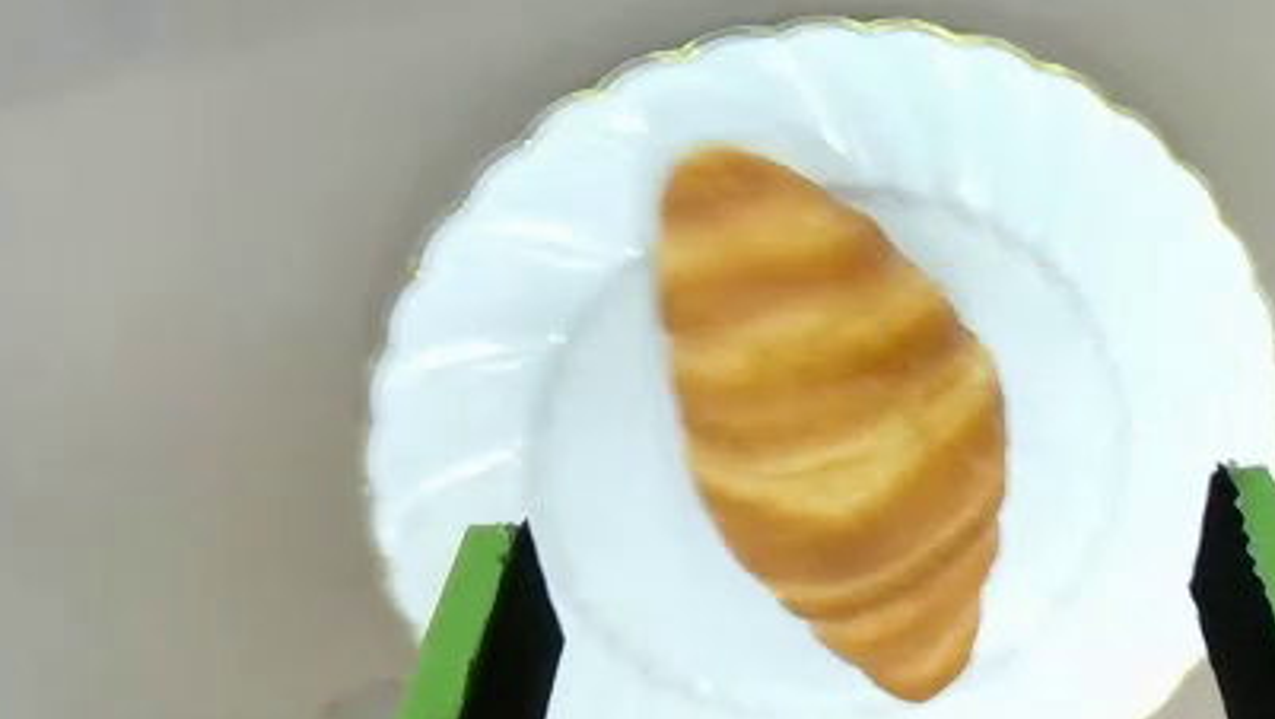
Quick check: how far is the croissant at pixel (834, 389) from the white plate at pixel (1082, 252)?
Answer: About 7.1 centimetres.
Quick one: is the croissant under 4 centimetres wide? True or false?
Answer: False.
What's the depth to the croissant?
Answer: About 22.8 centimetres.
